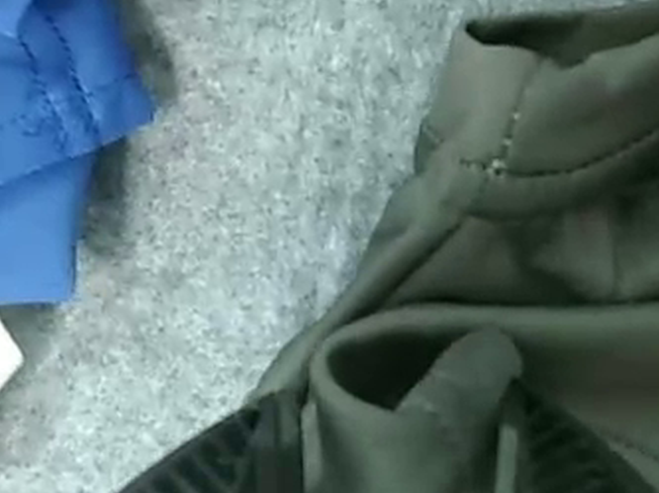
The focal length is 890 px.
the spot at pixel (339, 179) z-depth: 0.176 metres.
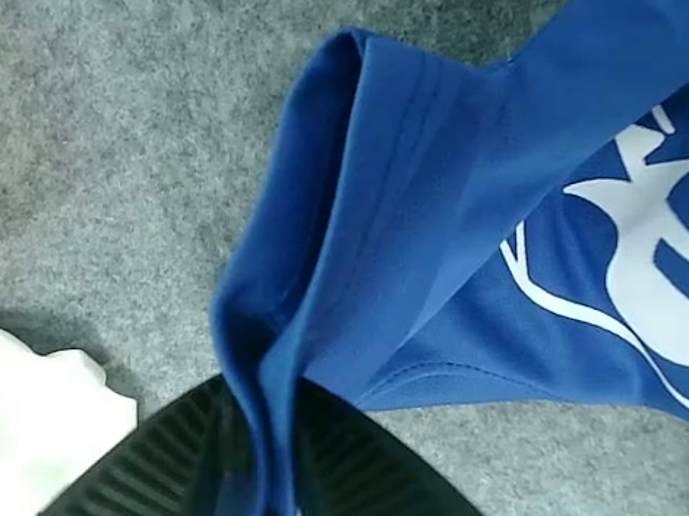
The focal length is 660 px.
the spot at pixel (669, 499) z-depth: 0.236 metres.
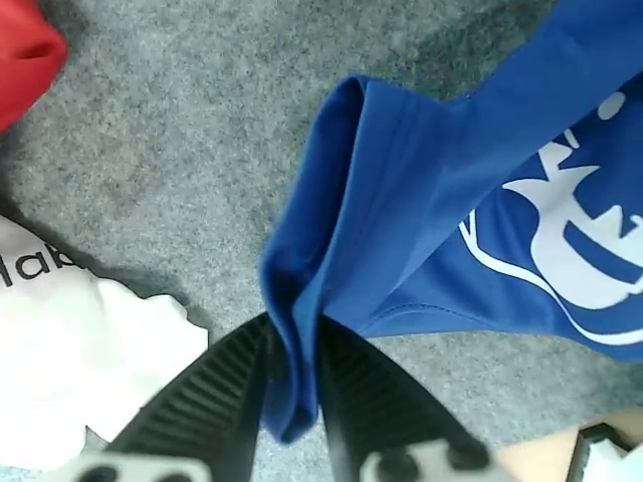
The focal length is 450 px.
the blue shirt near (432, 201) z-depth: 0.166 metres.
